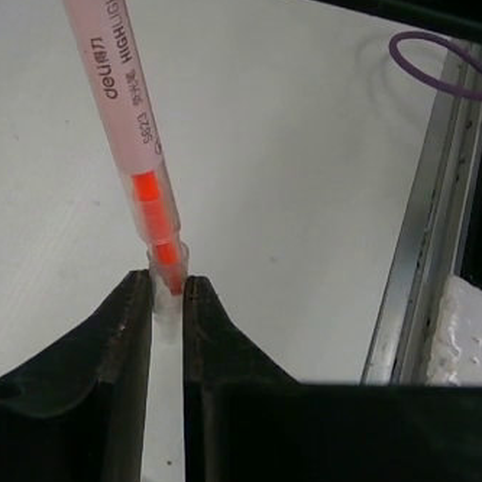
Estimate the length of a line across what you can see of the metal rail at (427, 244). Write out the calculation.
Physical size ≈ 5.6 cm
Edge pixels: (399, 237), (462, 253)
Size in pixels = √((462 - 399)² + (253 - 237)²) = 65 px
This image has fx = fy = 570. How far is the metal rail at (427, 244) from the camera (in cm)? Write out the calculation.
Distance = focal length × physical size / size in pixels = 570 × 5.6 / 65 = 49.1 cm
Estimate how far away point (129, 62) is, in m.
0.094
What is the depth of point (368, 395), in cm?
3.4
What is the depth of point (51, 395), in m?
0.072
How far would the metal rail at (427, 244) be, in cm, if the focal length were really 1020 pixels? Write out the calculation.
Distance = focal length × physical size / size in pixels = 1020 × 5.6 / 65 = 87.9 cm
